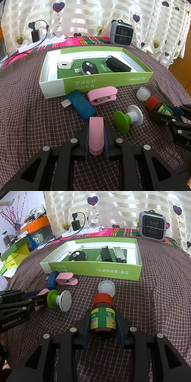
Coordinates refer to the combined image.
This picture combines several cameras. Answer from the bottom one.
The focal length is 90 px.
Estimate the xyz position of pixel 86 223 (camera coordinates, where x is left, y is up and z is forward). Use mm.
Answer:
(72, 426, 504)

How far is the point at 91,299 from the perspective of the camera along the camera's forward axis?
0.148 meters

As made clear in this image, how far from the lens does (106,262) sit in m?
0.149

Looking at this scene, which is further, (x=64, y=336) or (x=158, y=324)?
(x=158, y=324)

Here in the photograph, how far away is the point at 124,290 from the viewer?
0.150 meters

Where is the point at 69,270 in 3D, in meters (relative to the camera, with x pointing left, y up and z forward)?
(0.057, 0.034, 0.191)

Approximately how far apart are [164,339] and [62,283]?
0.192 m

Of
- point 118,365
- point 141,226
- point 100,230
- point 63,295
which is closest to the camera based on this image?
point 118,365

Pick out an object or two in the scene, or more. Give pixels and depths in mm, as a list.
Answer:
- brown medicine bottle (103, 316): 96 mm
- small white jar (106, 287): 140 mm
- silver lighter (119, 255): 203 mm

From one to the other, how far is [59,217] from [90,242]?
1.590 ft

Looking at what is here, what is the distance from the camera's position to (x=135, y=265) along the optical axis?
134 millimetres

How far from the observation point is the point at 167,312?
0.331ft

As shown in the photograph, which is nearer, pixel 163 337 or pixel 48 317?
pixel 163 337

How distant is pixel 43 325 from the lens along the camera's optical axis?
12.7cm

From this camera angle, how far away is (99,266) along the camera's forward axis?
0.158 meters

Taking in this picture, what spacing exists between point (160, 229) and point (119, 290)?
1.059ft

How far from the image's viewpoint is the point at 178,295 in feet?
0.380

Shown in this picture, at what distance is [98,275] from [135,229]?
467 millimetres
